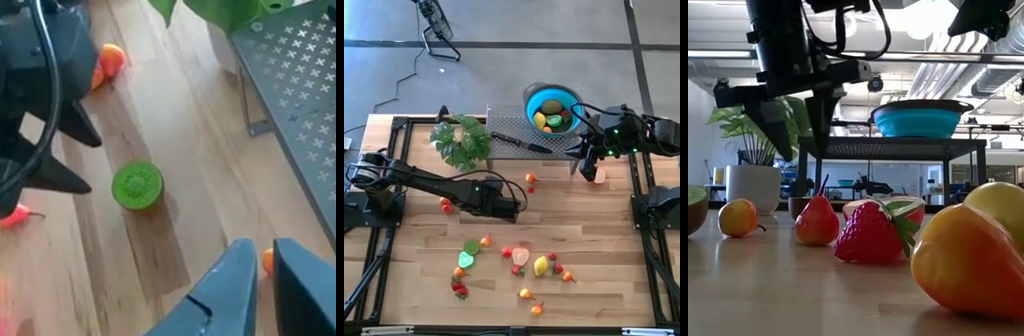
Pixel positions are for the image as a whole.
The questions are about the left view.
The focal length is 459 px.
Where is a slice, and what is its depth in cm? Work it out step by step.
Position in the image: (138, 186)
Opposite edges: (112, 188), (164, 183)
Apparent size = √((164 − 112)² + (188 − 183)²) = 52 px
Real size ≈ 5.0 cm
Distance = focal length × real size ÷ apparent size = 459 × 5.0 ÷ 52 = 44.1 cm
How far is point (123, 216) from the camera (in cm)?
44.8
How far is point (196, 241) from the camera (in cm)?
42.6
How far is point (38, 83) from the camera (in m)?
0.282
